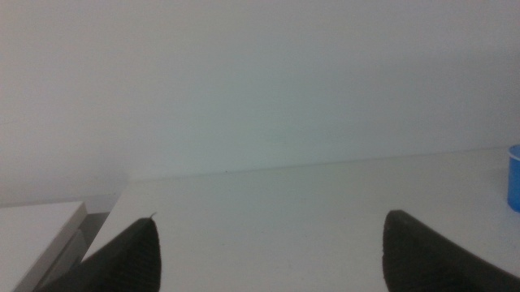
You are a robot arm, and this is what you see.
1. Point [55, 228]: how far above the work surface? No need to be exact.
Approximately 0 cm
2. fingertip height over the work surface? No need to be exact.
Approximately 21 cm
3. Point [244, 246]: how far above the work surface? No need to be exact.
Approximately 0 cm
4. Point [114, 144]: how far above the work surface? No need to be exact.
Approximately 7 cm
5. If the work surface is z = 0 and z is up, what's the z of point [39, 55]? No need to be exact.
Approximately 23 cm
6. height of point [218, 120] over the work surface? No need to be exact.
Approximately 10 cm
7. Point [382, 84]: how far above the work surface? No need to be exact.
Approximately 13 cm
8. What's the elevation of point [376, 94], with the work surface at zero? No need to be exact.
Approximately 12 cm
